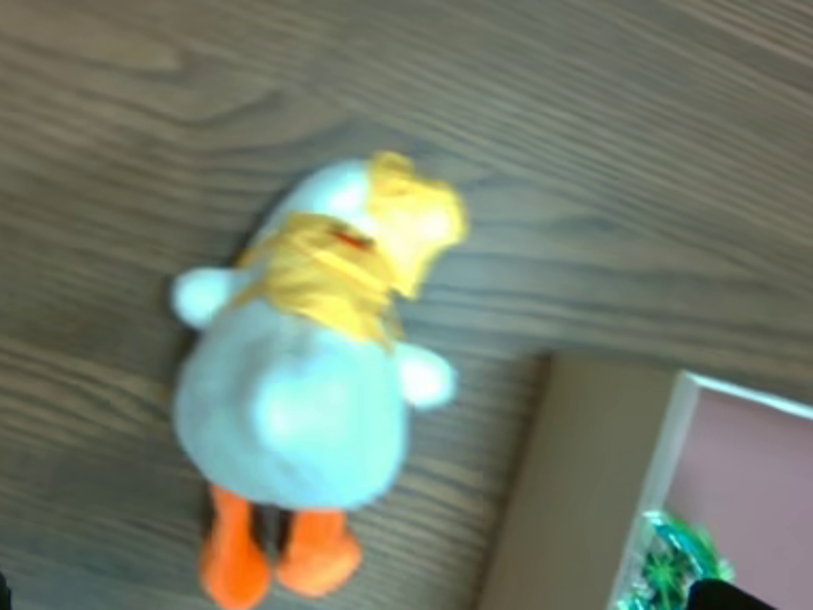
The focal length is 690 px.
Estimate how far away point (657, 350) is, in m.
0.296
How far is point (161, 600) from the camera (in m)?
0.273
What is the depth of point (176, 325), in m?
0.264
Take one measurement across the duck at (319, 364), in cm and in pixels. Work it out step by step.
Real size ≈ 15.4 cm
Endpoints: (319, 170), (319, 596)
Size in pixels = 596 − 170 = 426 px
